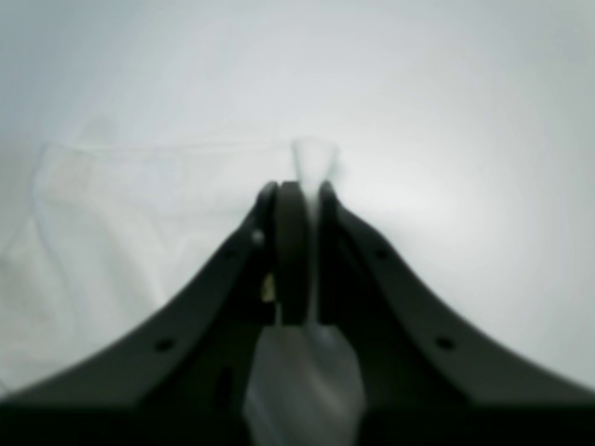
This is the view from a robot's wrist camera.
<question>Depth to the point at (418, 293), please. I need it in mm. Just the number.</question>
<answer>70</answer>
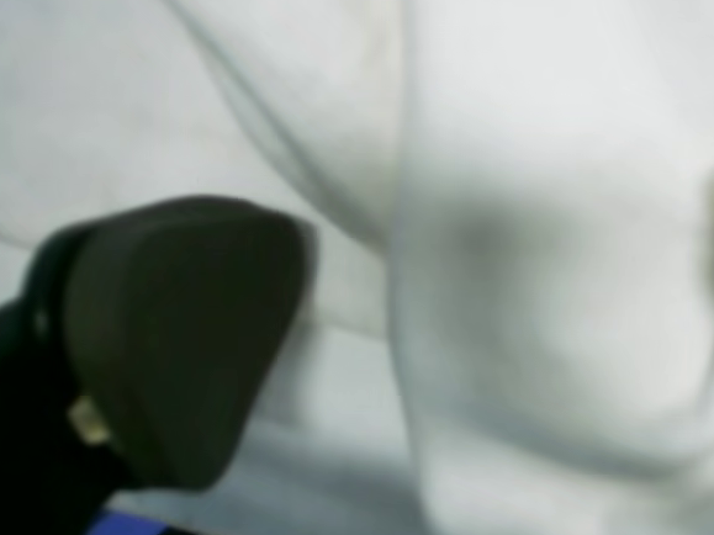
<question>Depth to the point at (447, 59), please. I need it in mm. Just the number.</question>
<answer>128</answer>
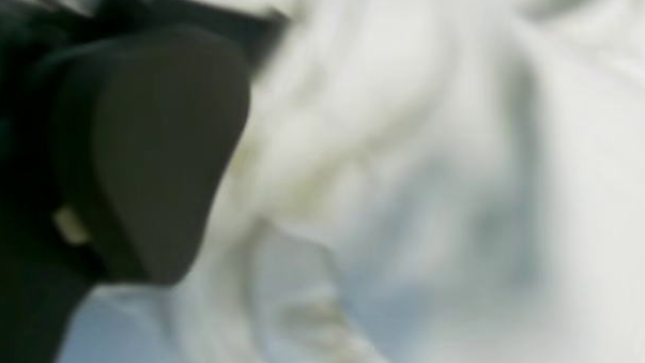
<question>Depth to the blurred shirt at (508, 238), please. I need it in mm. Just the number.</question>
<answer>234</answer>
